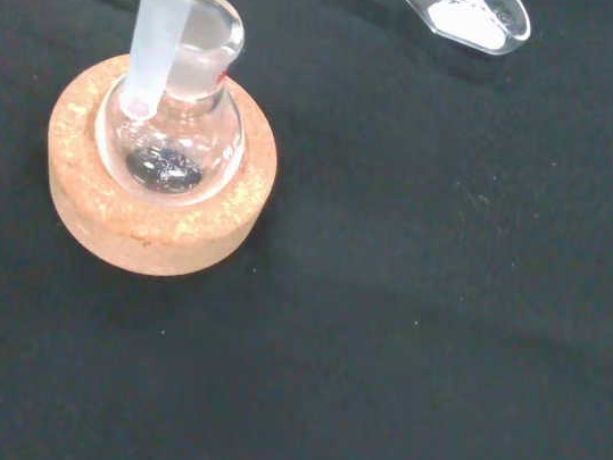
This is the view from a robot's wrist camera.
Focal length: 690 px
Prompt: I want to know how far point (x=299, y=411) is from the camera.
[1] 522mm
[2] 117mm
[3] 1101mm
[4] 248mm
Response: 4

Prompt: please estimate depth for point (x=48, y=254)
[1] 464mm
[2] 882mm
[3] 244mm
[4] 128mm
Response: 3

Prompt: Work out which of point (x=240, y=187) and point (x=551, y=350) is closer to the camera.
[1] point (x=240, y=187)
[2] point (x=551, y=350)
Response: 1

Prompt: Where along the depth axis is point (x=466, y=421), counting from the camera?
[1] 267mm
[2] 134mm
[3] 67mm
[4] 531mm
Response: 1

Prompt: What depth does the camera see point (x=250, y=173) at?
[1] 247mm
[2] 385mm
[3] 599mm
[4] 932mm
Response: 1

